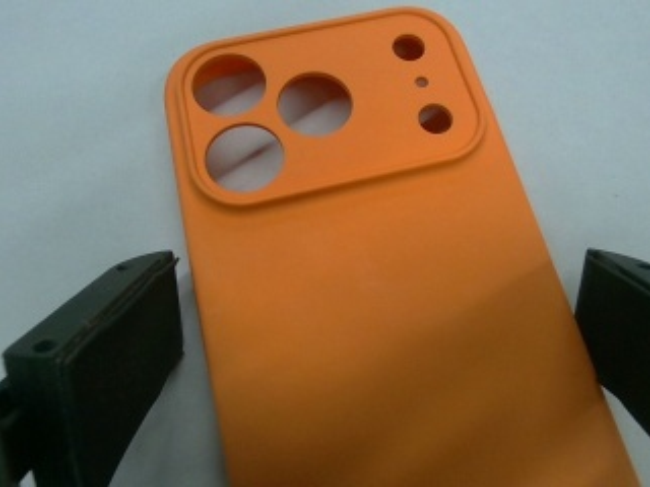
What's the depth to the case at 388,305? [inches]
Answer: 3.6
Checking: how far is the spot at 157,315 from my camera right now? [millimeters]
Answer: 79
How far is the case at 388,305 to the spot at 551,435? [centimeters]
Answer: 4.0
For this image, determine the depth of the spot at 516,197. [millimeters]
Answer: 98
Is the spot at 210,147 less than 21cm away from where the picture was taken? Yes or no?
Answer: Yes.
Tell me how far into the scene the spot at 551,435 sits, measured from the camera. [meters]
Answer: 0.085
